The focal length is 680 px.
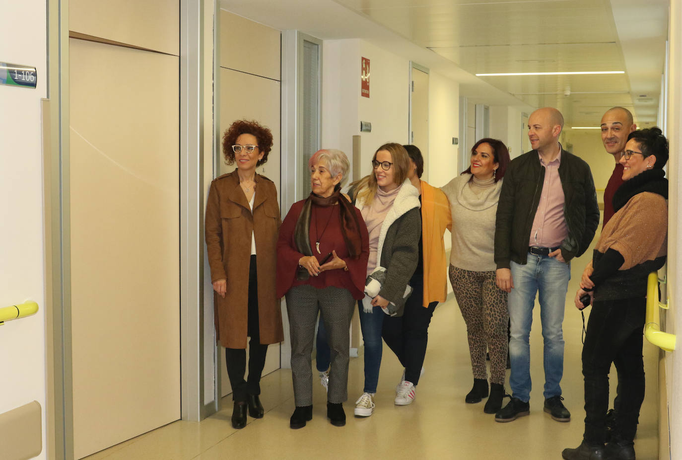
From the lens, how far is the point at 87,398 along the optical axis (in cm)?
334

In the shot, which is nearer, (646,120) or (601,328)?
(601,328)

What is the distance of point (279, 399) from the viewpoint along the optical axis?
14.5 ft

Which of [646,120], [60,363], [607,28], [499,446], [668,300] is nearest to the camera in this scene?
[668,300]

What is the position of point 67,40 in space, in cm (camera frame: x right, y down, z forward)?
(-113, -78, 282)

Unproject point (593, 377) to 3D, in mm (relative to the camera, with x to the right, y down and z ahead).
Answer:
(1174, 686, 3180)

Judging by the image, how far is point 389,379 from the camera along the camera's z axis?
4.84m

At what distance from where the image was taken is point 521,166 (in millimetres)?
3859

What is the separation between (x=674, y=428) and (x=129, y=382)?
2.78 metres

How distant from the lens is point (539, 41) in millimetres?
5613

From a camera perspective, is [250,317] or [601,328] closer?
[601,328]

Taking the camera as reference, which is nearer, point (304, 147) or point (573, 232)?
point (573, 232)

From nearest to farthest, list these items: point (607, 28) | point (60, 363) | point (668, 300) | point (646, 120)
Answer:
point (668, 300), point (60, 363), point (607, 28), point (646, 120)

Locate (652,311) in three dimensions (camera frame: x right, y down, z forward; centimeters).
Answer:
(106, 28, 233)

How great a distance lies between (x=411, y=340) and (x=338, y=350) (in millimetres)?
564

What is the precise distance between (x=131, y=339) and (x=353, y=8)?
250 cm

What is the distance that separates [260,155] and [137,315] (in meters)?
1.13

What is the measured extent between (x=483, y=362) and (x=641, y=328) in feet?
4.41

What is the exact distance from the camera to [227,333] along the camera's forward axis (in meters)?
3.81

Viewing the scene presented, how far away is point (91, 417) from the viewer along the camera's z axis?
133 inches

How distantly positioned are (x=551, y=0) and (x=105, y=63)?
2.62 m

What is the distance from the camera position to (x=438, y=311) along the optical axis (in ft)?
24.1
